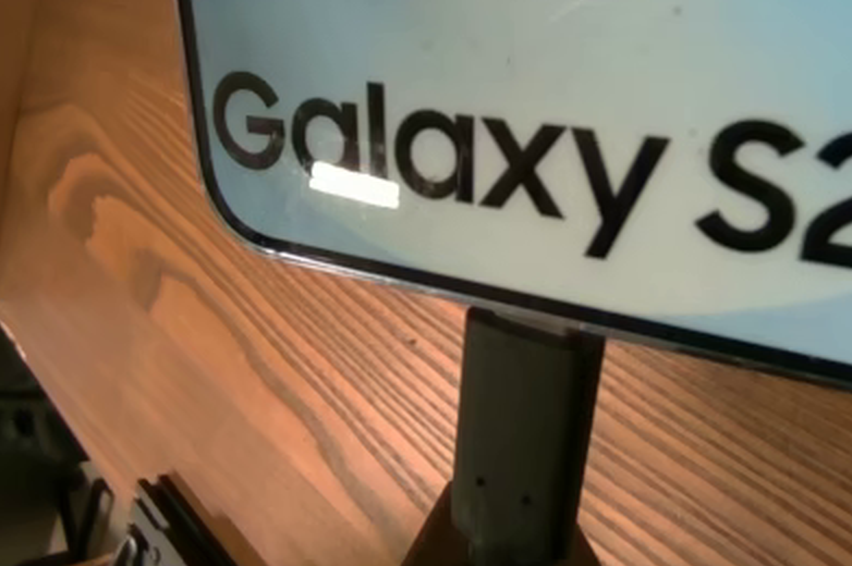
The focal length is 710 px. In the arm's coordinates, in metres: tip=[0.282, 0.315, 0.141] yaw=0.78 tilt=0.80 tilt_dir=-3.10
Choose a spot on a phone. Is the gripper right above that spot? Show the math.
Phone: pixel (720, 109)
Where the gripper would land: (804, 400)
Offset right in the image ≈ 0.043 m (measured parallel to the ground, though from here the point appears left of the landing spot)
Offset up in the image ≈ 0.041 m
Image right, in the arm's axes = (cos(yaw), sin(yaw)) = (cos(0.78), sin(0.78)) = (0.711, 0.703)
Image up, in the arm's axes = (-sin(yaw), cos(yaw)) = (-0.703, 0.711)
Move = offset right × image right + offset up × image up = 0.043 × (0.711, 0.703) + 0.041 × (-0.703, 0.711) = (0.002, 0.059) m
Target = tip + move = (0.282, 0.315) + (0.002, 0.059) = (0.284, 0.374) m
Length of the move = √(0.002² + 0.059²) = 0.059 m
Lined up (within 0.02 m)? 0.059 ≥ 0.02, so no
